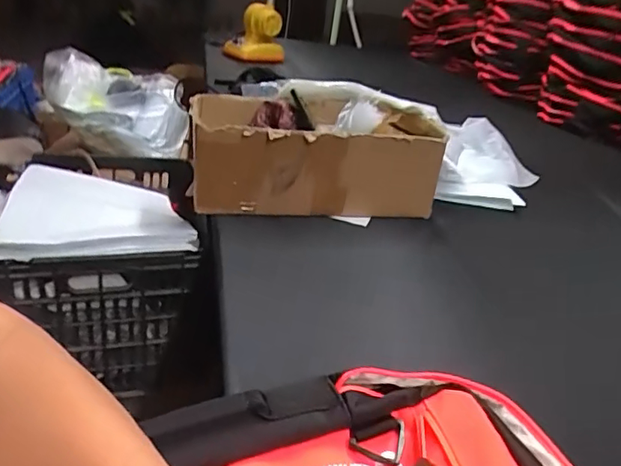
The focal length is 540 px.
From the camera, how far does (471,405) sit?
17.84 inches

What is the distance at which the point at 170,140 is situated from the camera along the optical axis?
1400mm

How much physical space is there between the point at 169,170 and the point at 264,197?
0.43 m

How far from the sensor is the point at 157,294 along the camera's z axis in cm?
85.2

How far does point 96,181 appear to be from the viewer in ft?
3.46

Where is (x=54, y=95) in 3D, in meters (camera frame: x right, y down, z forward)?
(-0.640, -0.343, 1.351)

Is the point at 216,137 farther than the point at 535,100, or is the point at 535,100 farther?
the point at 535,100

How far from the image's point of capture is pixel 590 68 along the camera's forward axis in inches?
68.13

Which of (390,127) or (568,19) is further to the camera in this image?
(568,19)

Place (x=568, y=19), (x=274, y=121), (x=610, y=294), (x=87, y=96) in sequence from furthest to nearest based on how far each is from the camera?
(x=568, y=19), (x=87, y=96), (x=274, y=121), (x=610, y=294)

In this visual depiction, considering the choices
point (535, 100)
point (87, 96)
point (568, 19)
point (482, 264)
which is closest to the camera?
point (482, 264)

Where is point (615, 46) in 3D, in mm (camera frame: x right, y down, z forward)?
(888, -545, 1582)

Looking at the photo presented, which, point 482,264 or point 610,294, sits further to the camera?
point 482,264

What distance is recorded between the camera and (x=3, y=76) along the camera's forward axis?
248.6cm

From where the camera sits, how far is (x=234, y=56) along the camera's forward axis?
2.05m

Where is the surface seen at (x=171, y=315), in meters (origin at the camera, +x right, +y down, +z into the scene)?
(-0.227, 0.134, 0.880)

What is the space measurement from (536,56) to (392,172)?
121.2 centimetres

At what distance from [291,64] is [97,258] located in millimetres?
2016

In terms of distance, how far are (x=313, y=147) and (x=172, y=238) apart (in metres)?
0.26

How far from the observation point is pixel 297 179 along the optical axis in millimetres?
861

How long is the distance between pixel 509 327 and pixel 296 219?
0.37 meters

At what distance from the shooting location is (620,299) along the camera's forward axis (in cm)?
67.2

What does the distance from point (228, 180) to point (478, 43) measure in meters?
1.58
